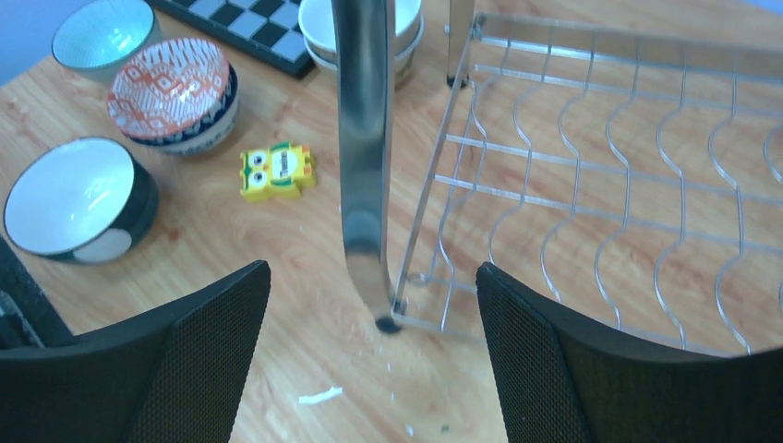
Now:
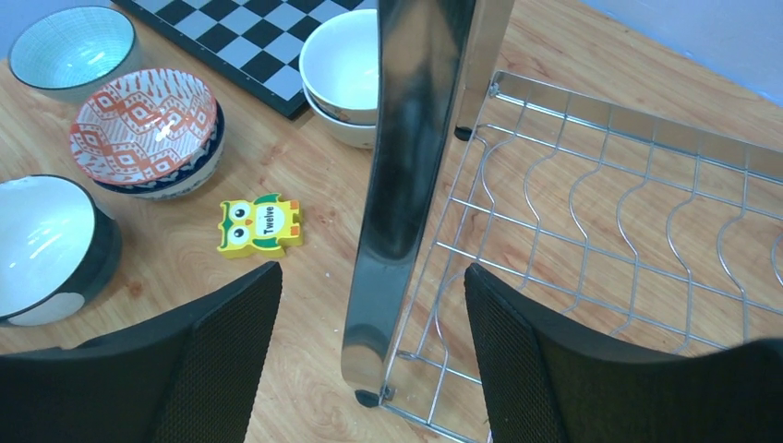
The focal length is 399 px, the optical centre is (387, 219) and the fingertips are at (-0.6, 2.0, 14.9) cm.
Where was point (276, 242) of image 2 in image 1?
[291, 181]
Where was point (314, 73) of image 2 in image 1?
[313, 25]
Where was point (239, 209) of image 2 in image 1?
[257, 157]
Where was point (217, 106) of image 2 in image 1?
[230, 67]
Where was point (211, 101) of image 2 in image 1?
[225, 62]
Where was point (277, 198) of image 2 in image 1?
[289, 144]
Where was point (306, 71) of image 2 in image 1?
[306, 27]
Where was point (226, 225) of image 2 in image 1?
[247, 171]
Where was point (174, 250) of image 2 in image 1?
[204, 199]
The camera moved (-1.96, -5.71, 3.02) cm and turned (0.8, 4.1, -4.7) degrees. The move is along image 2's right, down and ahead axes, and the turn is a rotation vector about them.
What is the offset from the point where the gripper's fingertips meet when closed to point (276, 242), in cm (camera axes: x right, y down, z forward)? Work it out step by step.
Same point in image 1: (291, 181)
Lens distortion: small
Without the rotation = (291, 181) rotated by (-0.8, -4.1, 4.7) degrees = (264, 177)
Disparity in y = 177 - 242 = -65 px
Pixels from centre = 177 - 219 = -42 px
Depth = (focal length * move down - pixels from centre * move ahead) / disparity = (399 * (-5.71) - (-42) * 3.02) / (-65) = (-2278.29 - (-126.84)) / (-65) = -2151.45 / (-65) = 33.1 cm
Right of the camera = (x - centre x) * depth / focal length = (276 - 387) * 33.1 / 399 = -9.2 cm
Down from the camera = (y - centre y) * depth / focal length = (242 - 219) * 33.1 / 399 = 1.9 cm
From the fingertips = (right, down, depth) - fingertips = (-9.2, 1.9, 33.1) - (-0.6, 2.0, 14.9) = (-8.6, -0.1, 18.2) cm
Would the fingertips close on that exact spot? no
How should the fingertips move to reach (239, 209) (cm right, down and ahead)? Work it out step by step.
Same point in image 1: (257, 157)
Lens distortion: small
Without the rotation = (257, 157) rotated by (-0.8, -4.1, 4.7) degrees = (230, 149)
Disparity in y = 149 - 209 = -60 px
Pixels from centre = 149 - 219 = -70 px
Depth = (focal length * move down - pixels from centre * move ahead) / disparity = (399 * (-5.71) - (-70) * 3.02) / (-60) = (-2278.29 - (-211.4)) / (-60) = -2066.89 / (-60) = 34.4 cm
Right of the camera = (x - centre x) * depth / focal length = (239 - 387) * 34.4 / 399 = -12.8 cm
Down from the camera = (y - centre y) * depth / focal length = (209 - 219) * 34.4 / 399 = -0.9 cm
From the fingertips = (right, down, depth) - fingertips = (-12.8, -0.9, 34.4) - (-0.6, 2.0, 14.9) = (-12.2, -2.9, 19.5) cm
Would the fingertips close on that exact spot? no
